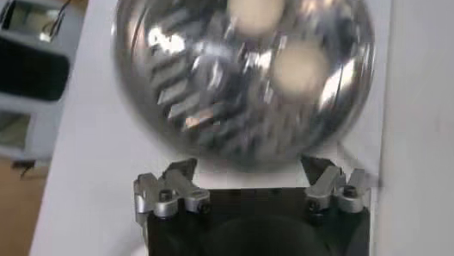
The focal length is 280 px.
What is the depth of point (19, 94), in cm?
89.7
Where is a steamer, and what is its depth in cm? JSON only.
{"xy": [180, 102], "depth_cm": 36.8}
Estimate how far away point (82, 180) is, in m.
0.477
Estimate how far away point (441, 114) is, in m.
0.565
